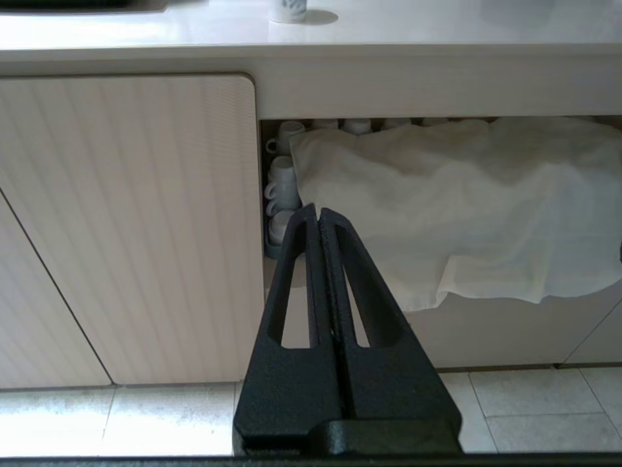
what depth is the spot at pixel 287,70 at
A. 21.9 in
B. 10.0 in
A
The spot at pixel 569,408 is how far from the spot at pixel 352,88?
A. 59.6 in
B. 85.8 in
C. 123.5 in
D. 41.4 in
D
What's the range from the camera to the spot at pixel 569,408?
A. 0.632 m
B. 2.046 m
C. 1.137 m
C
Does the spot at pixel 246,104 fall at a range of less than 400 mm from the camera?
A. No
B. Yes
A
